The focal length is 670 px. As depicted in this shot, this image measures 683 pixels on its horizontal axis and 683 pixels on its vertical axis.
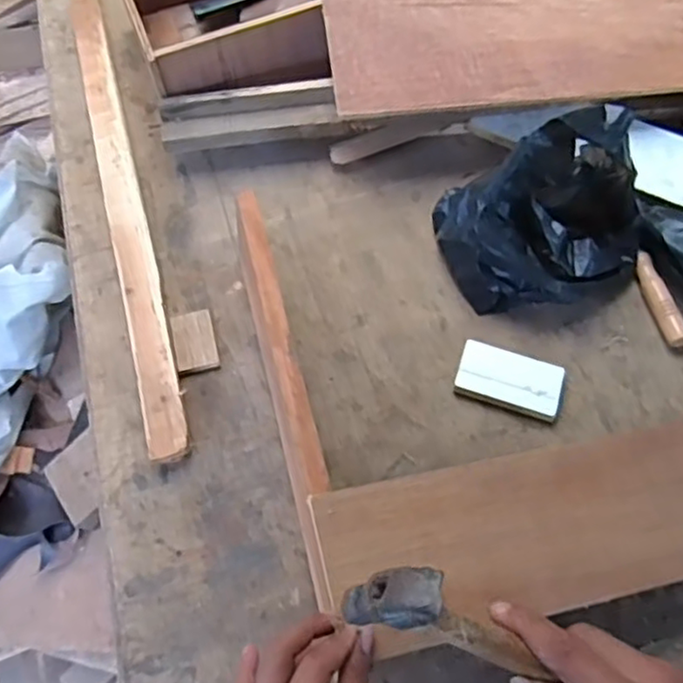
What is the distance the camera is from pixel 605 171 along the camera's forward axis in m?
0.730

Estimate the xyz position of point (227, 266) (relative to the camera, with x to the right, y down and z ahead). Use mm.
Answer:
(-128, -85, 757)

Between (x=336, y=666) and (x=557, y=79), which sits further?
(x=557, y=79)

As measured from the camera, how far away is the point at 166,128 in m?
0.784

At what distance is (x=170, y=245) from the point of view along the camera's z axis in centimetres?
76.9

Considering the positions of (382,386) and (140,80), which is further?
(140,80)

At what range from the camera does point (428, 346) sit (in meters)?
0.707

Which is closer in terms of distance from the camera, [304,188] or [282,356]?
[282,356]

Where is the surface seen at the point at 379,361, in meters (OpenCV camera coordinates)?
(0.039, 0.021, 0.699)

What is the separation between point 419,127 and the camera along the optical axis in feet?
2.682

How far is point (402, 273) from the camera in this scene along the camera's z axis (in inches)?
29.51

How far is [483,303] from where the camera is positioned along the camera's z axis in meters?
0.720

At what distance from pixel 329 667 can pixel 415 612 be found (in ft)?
0.411

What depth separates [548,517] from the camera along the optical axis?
0.532m

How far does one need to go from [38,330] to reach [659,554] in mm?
806

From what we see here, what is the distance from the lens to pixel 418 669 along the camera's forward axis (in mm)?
566

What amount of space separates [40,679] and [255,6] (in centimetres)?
96.1

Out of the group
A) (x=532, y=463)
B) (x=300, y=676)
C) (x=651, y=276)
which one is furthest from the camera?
(x=651, y=276)

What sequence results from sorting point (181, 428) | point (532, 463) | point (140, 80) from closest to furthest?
point (532, 463) → point (181, 428) → point (140, 80)

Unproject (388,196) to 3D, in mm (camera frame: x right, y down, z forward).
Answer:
(55, -172, 798)

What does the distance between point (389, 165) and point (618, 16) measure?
0.310 meters

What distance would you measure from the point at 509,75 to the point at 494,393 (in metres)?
0.357

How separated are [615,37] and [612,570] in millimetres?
586
